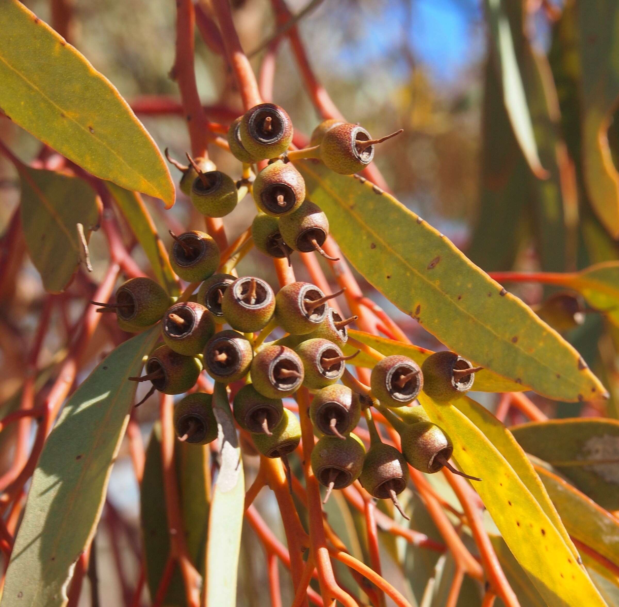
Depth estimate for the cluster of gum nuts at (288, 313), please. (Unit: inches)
6.9 in.
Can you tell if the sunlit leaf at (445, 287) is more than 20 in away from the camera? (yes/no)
No.
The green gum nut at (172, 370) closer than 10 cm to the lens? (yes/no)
No.
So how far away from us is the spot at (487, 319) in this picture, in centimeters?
18.8 cm.
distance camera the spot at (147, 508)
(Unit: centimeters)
25.3 cm.
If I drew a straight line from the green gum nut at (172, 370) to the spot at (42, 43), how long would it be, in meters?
0.064 m.
